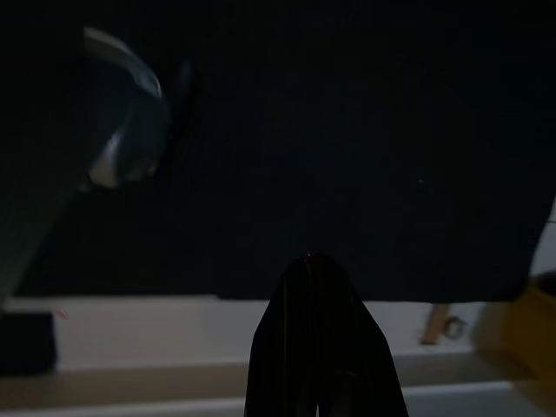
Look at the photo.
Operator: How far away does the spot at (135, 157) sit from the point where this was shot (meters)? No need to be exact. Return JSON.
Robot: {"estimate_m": 0.22}
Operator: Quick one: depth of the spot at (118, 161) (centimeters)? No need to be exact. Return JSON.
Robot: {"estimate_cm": 21}
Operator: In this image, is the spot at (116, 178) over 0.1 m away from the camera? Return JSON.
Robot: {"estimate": true}
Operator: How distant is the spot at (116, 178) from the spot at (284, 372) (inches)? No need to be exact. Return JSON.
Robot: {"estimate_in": 7}
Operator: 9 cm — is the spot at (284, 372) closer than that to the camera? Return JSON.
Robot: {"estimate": true}
